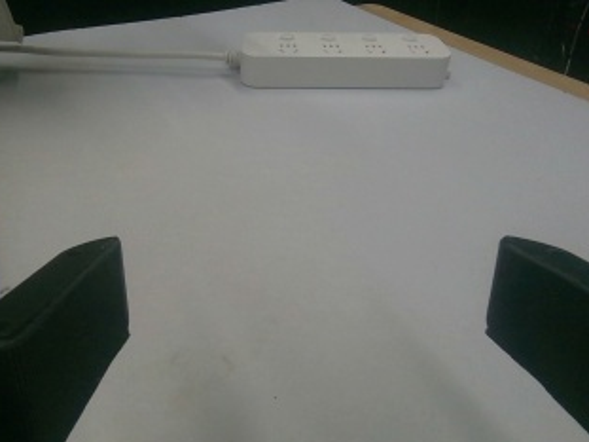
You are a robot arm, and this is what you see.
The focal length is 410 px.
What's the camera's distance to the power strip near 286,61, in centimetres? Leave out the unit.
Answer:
37.8
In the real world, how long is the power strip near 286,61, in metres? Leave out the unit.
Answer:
0.193
